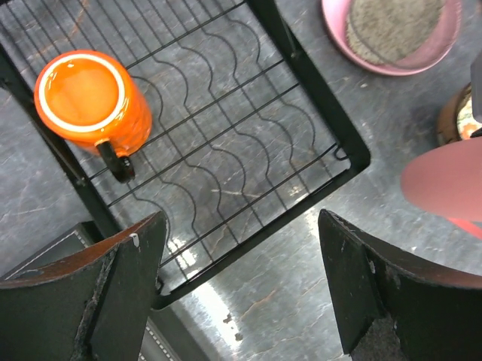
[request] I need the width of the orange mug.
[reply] roughly 0.078 m
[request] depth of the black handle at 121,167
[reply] roughly 0.289 m
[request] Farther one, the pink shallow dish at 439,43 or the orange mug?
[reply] the pink shallow dish
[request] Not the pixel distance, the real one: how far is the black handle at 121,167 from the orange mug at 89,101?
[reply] roughly 0.067 m
